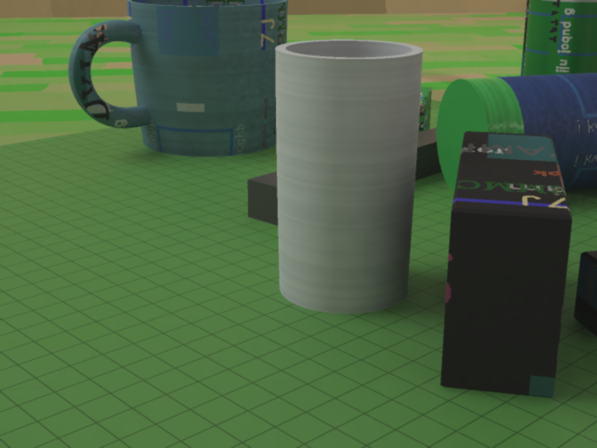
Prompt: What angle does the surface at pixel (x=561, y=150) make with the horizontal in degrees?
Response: About 88°

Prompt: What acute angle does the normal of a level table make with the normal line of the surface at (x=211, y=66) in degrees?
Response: About 87°

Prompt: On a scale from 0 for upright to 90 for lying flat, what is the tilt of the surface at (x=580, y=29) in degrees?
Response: About 0°

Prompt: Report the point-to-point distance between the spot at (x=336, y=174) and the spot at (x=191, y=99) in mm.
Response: About 188 millimeters

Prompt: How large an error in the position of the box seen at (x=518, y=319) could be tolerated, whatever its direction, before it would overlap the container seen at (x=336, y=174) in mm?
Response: About 12 millimeters

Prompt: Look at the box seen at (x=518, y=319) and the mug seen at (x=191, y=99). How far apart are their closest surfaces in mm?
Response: About 163 millimeters

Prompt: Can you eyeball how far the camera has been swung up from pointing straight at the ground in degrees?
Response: About 72°

